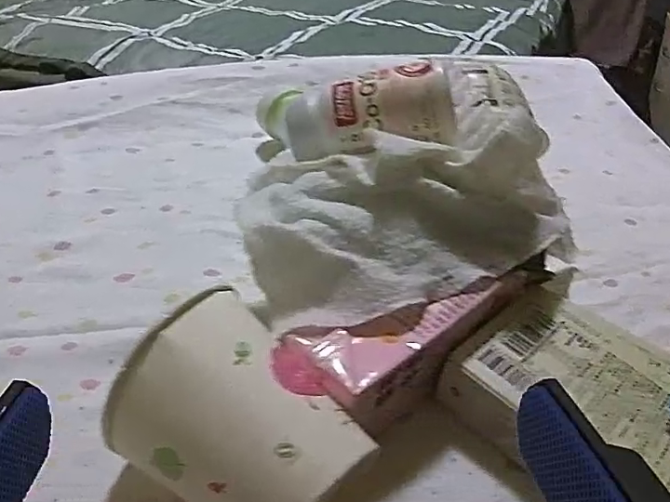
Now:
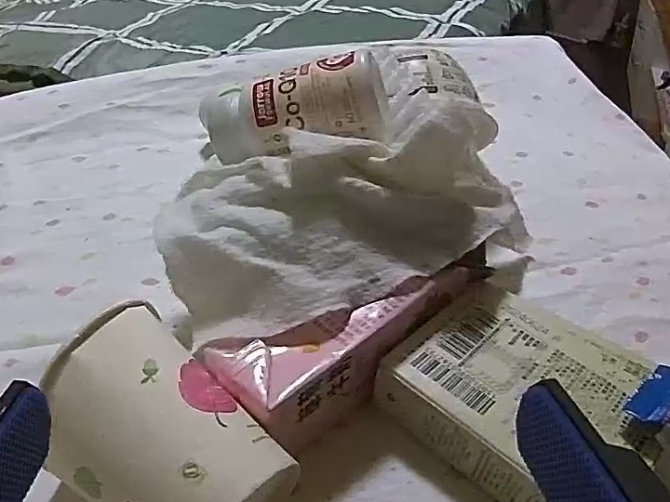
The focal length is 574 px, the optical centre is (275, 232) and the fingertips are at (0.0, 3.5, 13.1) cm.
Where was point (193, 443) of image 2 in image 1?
[287, 424]
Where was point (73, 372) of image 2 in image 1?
[161, 352]
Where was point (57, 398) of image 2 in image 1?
[143, 378]
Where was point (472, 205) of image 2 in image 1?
[534, 213]
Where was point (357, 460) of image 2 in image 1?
[422, 450]
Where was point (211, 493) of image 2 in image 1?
[303, 473]
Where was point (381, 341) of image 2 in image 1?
[451, 336]
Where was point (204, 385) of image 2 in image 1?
[294, 369]
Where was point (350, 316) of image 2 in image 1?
[425, 310]
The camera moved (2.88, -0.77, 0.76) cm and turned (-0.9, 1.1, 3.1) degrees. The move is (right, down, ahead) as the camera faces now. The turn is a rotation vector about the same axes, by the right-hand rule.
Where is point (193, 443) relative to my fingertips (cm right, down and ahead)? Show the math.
Same point in image 1: (287, 424)
Lens distortion: small
Corrected for the turn = (287, 424) rotated by (0.9, -1.1, -3.1) degrees = (286, 413)
Shift in x = 286 - 193 = 93 px
Pixels from centre = 286 - 275 = 11 px
Depth = (focal length · move right - pixels from centre · move ahead) / shift = (574 · 2.88 - 11 · 0.76) / 93 = (1653.12 - 8.36) / 93 = 1644.76 / 93 = 17.7 cm
Right of the camera ≈ -2.6 cm
Down from the camera ≈ 6.8 cm
Offset = (right, down, depth) - fingertips = (-2.6, 6.8, 17.7) - (0.0, 3.5, 13.1) = (-2.6, 3.3, 4.6) cm
Between the fingers? no
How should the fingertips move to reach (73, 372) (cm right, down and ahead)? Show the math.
Same point in image 1: (161, 352)
Lens distortion: too large to triangulate
Depth ≈ 18.4 cm
Right of the camera ≈ -6.9 cm
Down from the camera ≈ 4.8 cm
Offset = (right, down, depth) - fingertips = (-6.9, 4.8, 18.4) - (0.0, 3.5, 13.1) = (-6.9, 1.3, 5.3) cm
Between the fingers? no
